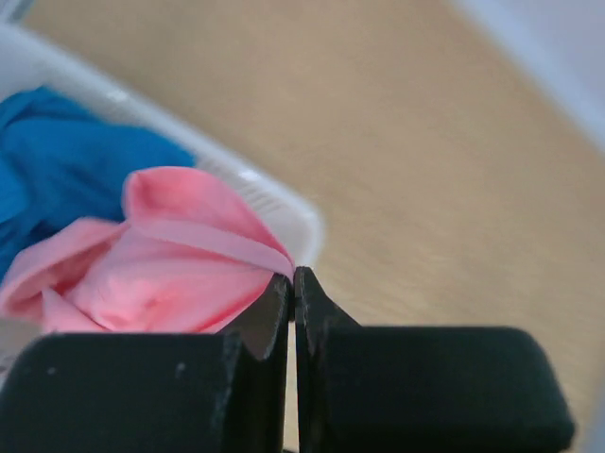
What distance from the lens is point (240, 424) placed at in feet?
0.131

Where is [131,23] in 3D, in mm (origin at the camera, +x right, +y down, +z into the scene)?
(-189, -227, 405)

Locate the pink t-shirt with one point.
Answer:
[170,278]

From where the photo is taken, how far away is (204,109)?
0.434 metres

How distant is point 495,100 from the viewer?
584 mm

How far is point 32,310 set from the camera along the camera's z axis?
280mm

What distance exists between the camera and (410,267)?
54.0 centimetres

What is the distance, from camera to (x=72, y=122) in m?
0.305

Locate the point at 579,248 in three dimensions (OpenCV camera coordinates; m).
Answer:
(0.499, 0.036, 0.663)

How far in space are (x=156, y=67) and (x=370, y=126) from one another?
0.908 ft

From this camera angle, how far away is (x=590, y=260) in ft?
2.211

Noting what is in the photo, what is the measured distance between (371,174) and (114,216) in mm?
328

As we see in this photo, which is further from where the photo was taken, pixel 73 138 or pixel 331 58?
pixel 331 58

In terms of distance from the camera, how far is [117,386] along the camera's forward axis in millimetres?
31

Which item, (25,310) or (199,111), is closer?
(25,310)

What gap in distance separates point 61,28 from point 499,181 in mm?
618

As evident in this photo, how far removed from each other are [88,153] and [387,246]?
1.244 feet

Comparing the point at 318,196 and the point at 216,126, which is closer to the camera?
the point at 216,126
